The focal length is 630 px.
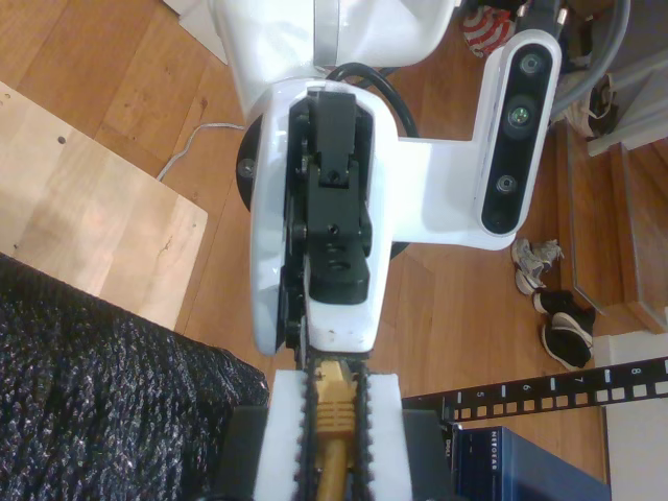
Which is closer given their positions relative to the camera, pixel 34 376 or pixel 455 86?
pixel 34 376

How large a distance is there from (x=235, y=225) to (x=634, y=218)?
2.244 metres

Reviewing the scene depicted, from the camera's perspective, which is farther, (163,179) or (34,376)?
(163,179)

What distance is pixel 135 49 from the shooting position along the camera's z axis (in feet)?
5.658

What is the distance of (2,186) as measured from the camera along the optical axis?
0.587 metres

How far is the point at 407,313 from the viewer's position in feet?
7.402

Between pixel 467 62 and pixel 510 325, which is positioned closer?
pixel 510 325

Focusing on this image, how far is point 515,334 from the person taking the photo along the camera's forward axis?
2.794 m

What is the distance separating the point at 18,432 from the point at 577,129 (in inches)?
140.37

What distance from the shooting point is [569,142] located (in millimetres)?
3361

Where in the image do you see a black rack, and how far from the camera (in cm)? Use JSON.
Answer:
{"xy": [543, 387], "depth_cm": 52.6}

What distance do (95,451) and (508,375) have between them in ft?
7.811

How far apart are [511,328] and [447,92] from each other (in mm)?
1113

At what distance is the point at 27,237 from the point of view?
596mm

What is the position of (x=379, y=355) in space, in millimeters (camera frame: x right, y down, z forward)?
(124, 352, 2087)

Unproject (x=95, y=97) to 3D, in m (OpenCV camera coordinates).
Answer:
(-0.614, -0.376, 1.597)

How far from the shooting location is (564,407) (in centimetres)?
50.8

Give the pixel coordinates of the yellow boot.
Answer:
(334, 401)

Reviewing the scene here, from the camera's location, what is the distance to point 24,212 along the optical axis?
0.598 metres
